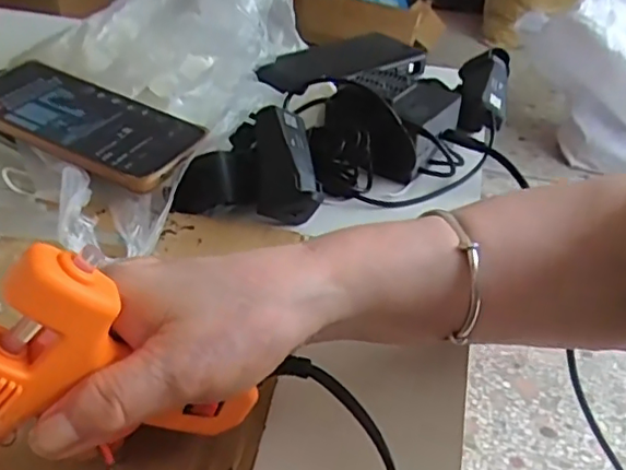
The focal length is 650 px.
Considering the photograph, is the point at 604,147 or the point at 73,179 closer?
the point at 73,179

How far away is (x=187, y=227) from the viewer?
0.398 m

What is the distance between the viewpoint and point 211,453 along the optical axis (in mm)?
271

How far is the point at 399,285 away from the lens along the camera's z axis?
26.8 centimetres

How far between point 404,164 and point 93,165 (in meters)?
0.206

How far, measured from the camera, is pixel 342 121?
1.424ft

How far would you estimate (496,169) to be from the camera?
2.067 metres

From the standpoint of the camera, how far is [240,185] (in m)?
0.416

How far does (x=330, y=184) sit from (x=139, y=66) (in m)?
0.167

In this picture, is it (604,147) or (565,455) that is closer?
(565,455)

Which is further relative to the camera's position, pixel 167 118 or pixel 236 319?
pixel 167 118

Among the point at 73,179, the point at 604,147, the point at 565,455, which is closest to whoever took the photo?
the point at 73,179

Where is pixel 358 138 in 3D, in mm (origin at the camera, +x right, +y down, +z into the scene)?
(30, -64, 428)

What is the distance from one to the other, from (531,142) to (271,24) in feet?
5.912

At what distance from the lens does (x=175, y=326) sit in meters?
0.226

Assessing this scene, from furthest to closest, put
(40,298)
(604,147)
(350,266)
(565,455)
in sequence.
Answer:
(604,147) > (565,455) > (350,266) > (40,298)

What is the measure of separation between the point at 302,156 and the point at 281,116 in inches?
1.38

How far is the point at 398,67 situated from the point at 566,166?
5.425ft

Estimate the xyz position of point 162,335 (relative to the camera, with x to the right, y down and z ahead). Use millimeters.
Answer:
(-53, 35, 225)

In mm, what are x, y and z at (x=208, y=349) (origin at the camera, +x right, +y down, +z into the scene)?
(-37, 40, 225)

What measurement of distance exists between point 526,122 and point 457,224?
7.144 ft

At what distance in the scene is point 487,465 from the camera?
3.907 feet

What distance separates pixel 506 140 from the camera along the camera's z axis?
212.6 cm
